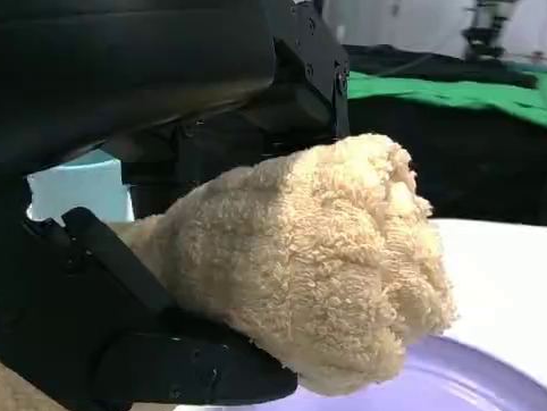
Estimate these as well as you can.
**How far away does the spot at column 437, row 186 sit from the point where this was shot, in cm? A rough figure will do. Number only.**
78

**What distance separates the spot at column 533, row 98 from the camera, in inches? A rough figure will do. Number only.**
31

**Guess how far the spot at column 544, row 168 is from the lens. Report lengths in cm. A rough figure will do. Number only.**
74

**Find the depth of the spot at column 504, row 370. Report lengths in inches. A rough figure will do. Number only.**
10

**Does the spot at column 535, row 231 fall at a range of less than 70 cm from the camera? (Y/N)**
Y

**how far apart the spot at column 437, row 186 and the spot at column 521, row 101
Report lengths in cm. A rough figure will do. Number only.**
20

